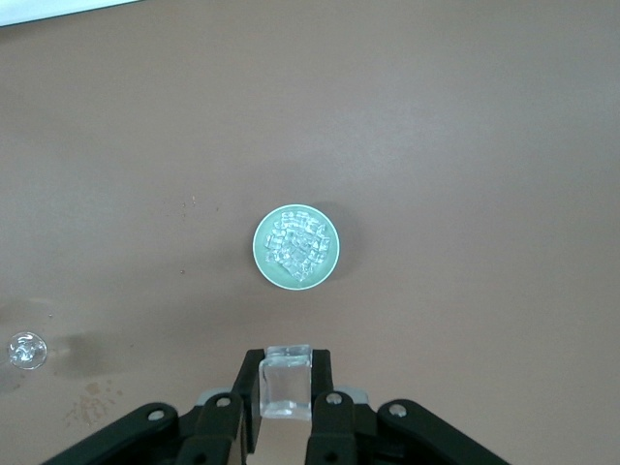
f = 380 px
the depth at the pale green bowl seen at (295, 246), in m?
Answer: About 0.607 meters
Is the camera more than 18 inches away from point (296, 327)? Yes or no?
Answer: Yes
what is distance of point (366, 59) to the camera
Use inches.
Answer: About 23.4 inches
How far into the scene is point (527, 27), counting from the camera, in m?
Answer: About 0.582 meters
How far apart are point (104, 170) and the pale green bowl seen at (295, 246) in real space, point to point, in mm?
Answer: About 348 millimeters
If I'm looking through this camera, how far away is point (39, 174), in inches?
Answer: About 24.8 inches
